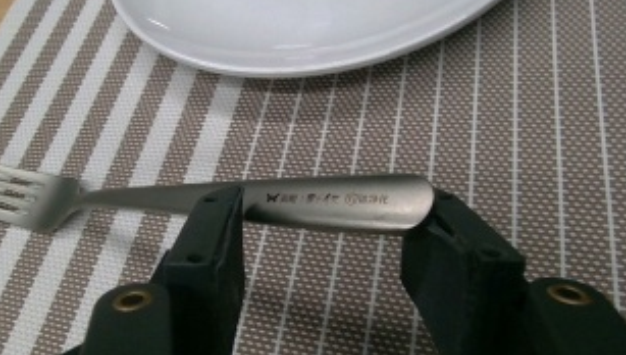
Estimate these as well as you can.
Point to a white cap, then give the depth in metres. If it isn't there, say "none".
none
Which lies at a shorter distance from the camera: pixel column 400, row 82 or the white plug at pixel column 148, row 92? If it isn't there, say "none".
none
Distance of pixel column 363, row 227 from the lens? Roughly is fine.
0.09 m.
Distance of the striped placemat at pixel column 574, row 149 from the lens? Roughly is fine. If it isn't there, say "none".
0.15 m.
